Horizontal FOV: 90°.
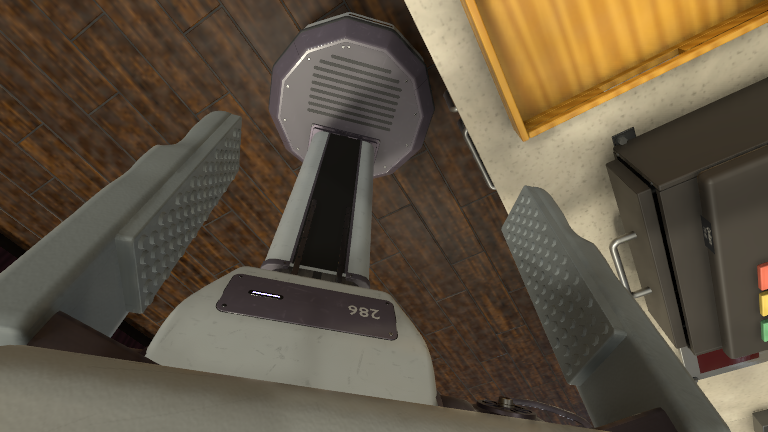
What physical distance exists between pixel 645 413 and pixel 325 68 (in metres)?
1.200

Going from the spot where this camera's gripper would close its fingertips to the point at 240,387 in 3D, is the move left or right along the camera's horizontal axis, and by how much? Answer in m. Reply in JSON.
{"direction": "left", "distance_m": 0.016}

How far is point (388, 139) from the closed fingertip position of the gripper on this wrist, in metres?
1.158

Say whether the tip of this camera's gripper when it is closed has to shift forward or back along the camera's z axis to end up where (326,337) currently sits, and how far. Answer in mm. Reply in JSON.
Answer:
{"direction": "forward", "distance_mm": 227}

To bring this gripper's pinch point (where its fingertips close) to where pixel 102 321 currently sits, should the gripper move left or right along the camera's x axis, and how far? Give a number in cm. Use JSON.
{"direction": "left", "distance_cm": 5.5}

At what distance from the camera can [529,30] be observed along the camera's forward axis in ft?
1.633

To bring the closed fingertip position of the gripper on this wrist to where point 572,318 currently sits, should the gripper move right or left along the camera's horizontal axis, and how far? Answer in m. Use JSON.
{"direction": "right", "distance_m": 0.051}

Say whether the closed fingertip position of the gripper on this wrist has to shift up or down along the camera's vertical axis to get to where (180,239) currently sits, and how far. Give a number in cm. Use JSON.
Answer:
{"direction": "down", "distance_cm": 2.0}

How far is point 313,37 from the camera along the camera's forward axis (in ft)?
3.731

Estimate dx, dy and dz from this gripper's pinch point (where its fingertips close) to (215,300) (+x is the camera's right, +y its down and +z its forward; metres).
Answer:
(-0.164, 0.097, 0.231)

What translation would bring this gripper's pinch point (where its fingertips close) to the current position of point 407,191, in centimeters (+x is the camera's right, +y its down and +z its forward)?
(10.2, -9.2, 153.6)

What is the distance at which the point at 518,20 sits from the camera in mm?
491

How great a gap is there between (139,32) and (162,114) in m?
0.289

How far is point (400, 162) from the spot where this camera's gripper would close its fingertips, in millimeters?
1216

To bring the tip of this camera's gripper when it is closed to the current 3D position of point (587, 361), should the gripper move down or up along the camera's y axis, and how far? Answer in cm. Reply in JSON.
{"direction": "down", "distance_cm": 5.0}

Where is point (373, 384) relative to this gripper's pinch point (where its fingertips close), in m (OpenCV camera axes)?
(-0.009, 0.165, 0.200)

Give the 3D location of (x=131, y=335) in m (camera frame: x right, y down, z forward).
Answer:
(-1.400, 0.663, 2.146)

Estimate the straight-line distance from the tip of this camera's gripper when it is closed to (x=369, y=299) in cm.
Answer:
32.0

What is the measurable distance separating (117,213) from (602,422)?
11.7cm

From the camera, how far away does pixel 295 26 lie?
51.89 inches
